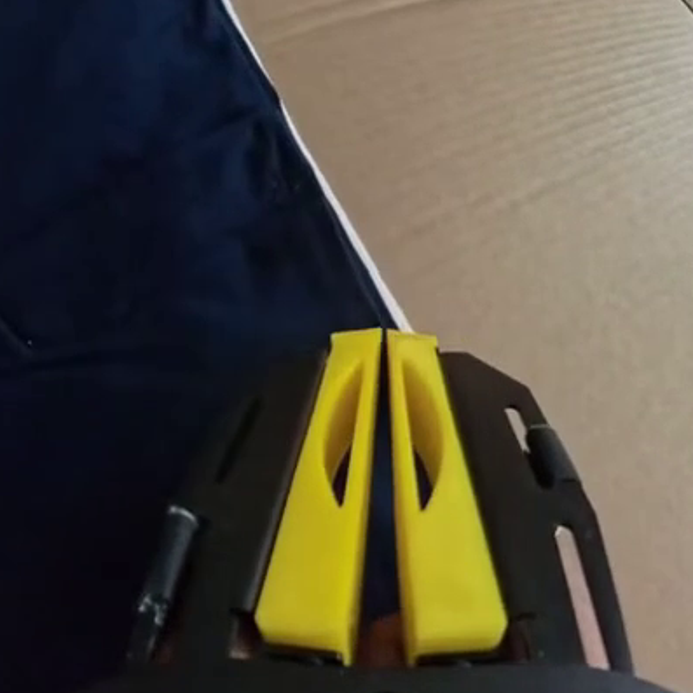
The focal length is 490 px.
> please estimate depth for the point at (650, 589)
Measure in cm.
It's 28.0 cm away.
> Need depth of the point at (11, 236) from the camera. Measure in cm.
Maybe 26.5 cm.
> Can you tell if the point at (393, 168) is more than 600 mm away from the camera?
no
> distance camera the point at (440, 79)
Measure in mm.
Looks like 336 mm.
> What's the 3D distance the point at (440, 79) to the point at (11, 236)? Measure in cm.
Estimated: 32.0 cm.
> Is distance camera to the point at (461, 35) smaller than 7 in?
no
